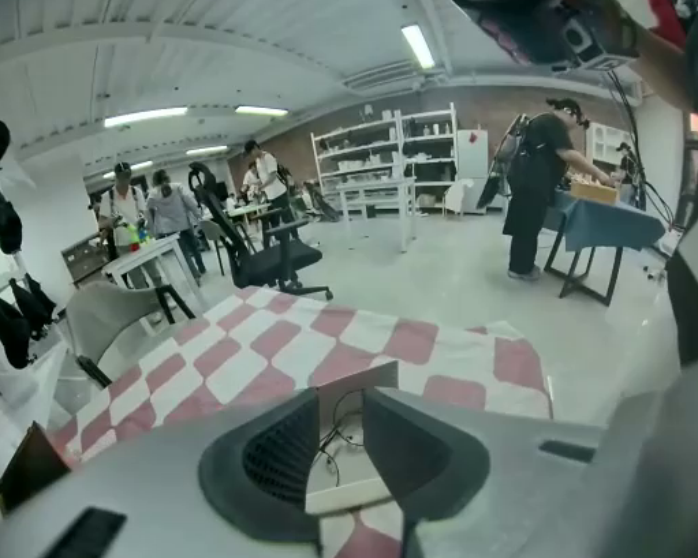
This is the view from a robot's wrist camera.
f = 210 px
Tell me the distance between the camera and the point at x=232, y=371. Answer in meters. Number only.
0.27
What's the distance from my viewpoint to the point at x=409, y=330? Answer in meters. Number only.
0.30
For this image, determine the depth of the point at x=477, y=307. Answer in meters. Number only.
1.29
I'm checking: the point at x=441, y=148 further than 2 m from the camera? Return a boolean.
True
How far apart, point to point, are the point at x=232, y=371 and the point at x=328, y=113? Answer in meters. Number only.
5.34
How distant is the point at x=441, y=148 from the point at x=272, y=103? Answer in meters. Number only.
3.52
Let me know whether the point at x=328, y=113 is farther from the camera than 2 m. Return a boolean.
True
Based on this photo, what's the distance between the point at x=409, y=330 and the point at x=477, y=307? Answer in meters. Number only.
1.27
